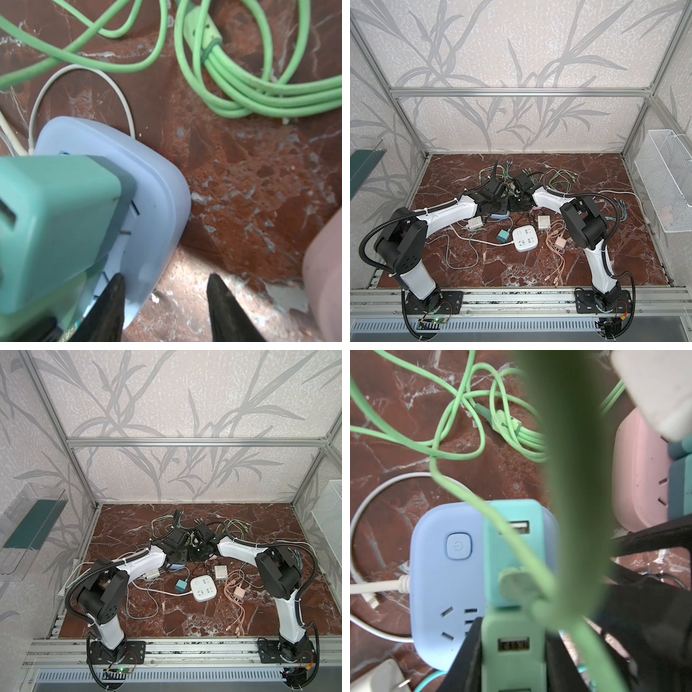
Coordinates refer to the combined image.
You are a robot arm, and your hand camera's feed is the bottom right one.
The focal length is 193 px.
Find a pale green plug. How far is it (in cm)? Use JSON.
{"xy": [513, 648], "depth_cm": 7.5}
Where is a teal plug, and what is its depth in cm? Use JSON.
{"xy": [498, 550], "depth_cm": 7.8}
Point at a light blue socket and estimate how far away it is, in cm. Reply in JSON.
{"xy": [448, 587], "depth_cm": 11.8}
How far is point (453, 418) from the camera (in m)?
0.148
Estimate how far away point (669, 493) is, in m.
0.133
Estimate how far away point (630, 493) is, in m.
0.136
